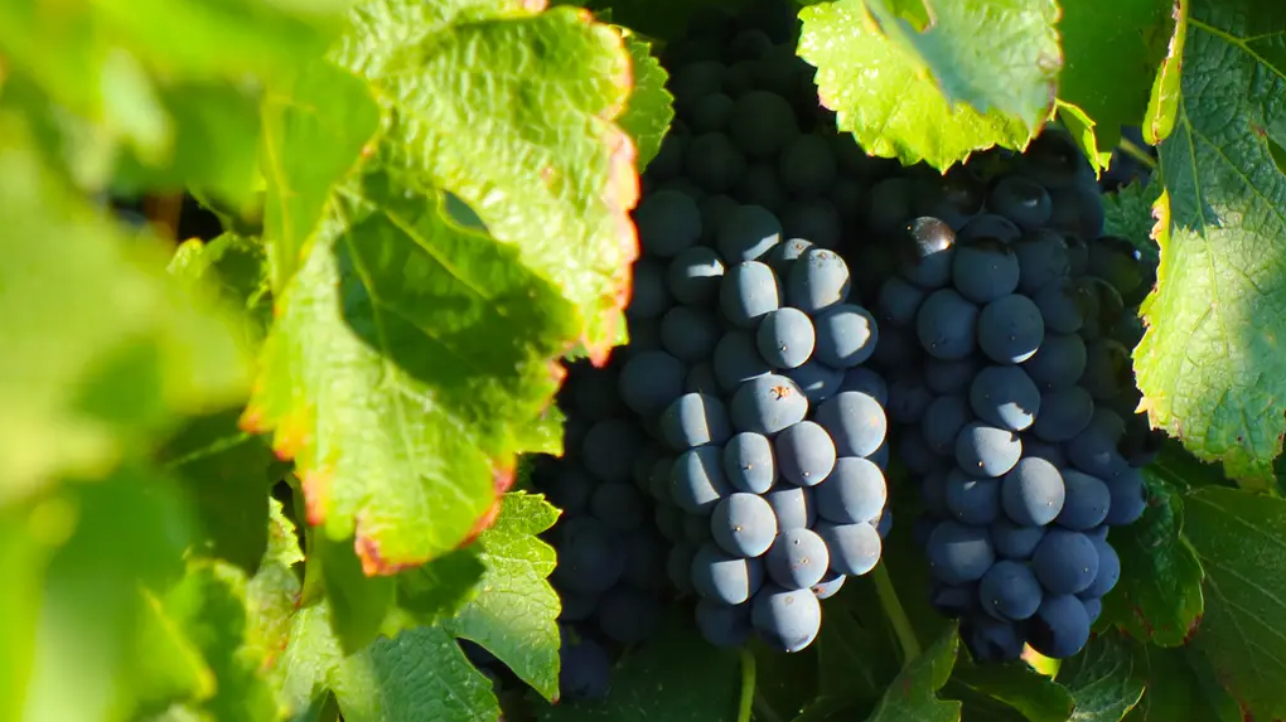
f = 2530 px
I'm curious how wide the dark purple grape cluster located at <1015, 388> is. (Unit: cm) Answer: Probably around 5.7 cm.
Is the dark purple grape cluster located at <1015, 388> nearer to the camera than the green grape leaf located at <494, 77>, or the other way round? Answer: The nearer one is the green grape leaf.
What length does the bunch of grapes behind leaves located at <729, 374> have? (Unit: cm) Answer: 16.5 cm or so.
